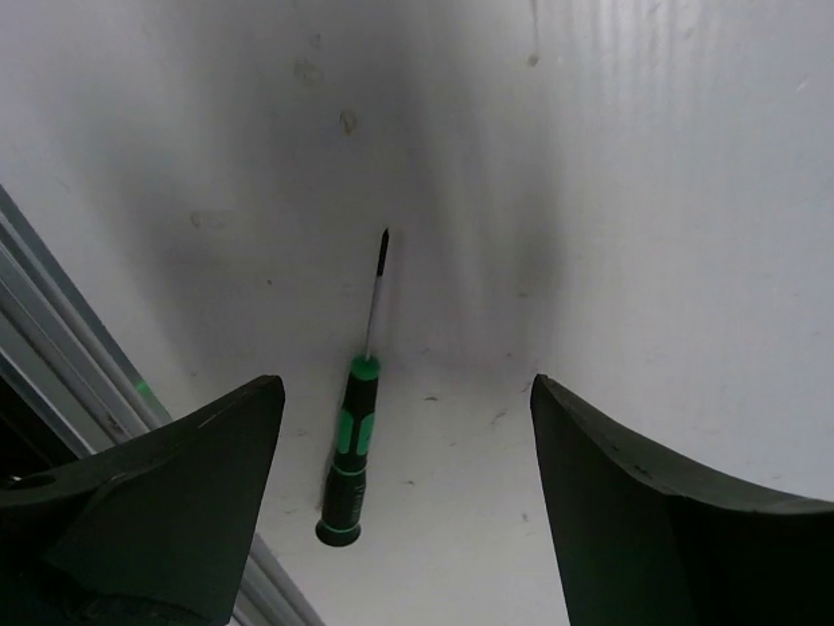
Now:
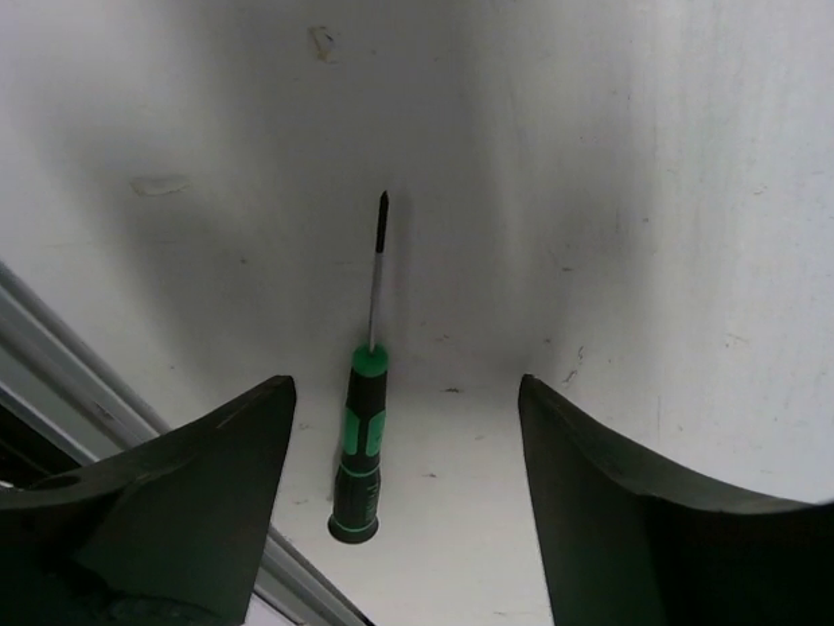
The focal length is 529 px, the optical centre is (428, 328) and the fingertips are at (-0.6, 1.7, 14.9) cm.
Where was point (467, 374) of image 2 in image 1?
[445, 384]
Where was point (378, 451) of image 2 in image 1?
[366, 452]
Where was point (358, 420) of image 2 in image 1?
[352, 420]
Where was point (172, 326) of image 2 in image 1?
[200, 336]
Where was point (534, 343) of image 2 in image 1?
[499, 357]
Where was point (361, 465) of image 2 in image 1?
[351, 464]
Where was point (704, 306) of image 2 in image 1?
[627, 326]
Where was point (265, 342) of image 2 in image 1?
[279, 351]
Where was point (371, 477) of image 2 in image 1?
[359, 477]
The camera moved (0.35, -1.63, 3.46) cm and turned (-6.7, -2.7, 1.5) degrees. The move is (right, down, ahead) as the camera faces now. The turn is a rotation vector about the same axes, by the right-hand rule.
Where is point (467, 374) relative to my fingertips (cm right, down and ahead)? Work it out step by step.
Same point in image 1: (445, 384)
Lens distortion: small
With the camera's turn undone = (445, 384) rotated by (6.7, 2.7, -1.5) degrees = (471, 321)
Disparity in y = 321 - 374 = -53 px
Pixels from centre = 321 - 328 = -7 px
Depth = (focal length * move down - pixels from centre * move ahead) / disparity = (529 * (-1.63) - (-7) * 3.46) / (-53) = (-862.27 - (-24.22)) / (-53) = -838.05 / (-53) = 15.8 cm
Right of the camera = (x - centre x) * depth / focal length = (467 - 428) * 15.8 / 529 = 1.2 cm
Down from the camera = (y - centre y) * depth / focal length = (374 - 328) * 15.8 / 529 = 1.4 cm
Offset = (right, down, depth) - fingertips = (1.2, 1.4, 15.8) - (-0.6, 1.7, 14.9) = (1.8, -0.3, 0.9) cm
Would the fingertips close on that exact spot? maybe
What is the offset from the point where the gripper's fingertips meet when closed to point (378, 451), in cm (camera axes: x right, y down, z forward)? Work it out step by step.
Same point in image 1: (366, 452)
Lens distortion: small
With the camera's turn undone = (366, 452) rotated by (6.7, 2.7, -1.5) degrees = (395, 389)
Disparity in y = 389 - 451 = -62 px
Pixels from centre = 389 - 328 = 61 px
Depth = (focal length * move down - pixels from centre * move ahead) / disparity = (529 * (-1.63) - 61 * 3.46) / (-62) = (-862.27 - 211.06) / (-62) = -1073.33 / (-62) = 17.3 cm
Right of the camera = (x - centre x) * depth / focal length = (378 - 428) * 17.3 / 529 = -1.6 cm
Down from the camera = (y - centre y) * depth / focal length = (451 - 328) * 17.3 / 529 = 4.0 cm
Offset = (right, down, depth) - fingertips = (-1.6, 4.0, 17.3) - (-0.6, 1.7, 14.9) = (-1.0, 2.3, 2.4) cm
Would the fingertips close on that exact spot? no
